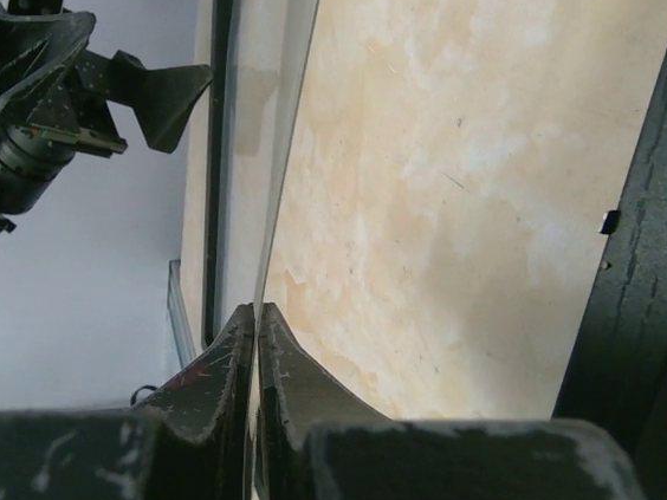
closer one? pixel (101, 145) / pixel (432, 50)
=> pixel (432, 50)
How far into the scene is pixel (648, 401), counting from the camera?
=> 9.8cm
Compute the depth of pixel (326, 40) in camera coordinates.
=> 21.7cm
which one is more distant pixel (572, 179) or pixel (460, 264)
=> pixel (460, 264)
Estimate depth: pixel (389, 190).
=> 17.8cm
Pixel (101, 145) to pixel (572, 179), how far?
=> 32.5cm
Determine the distance from pixel (326, 40) to pixel (460, 264).
=> 12.2cm
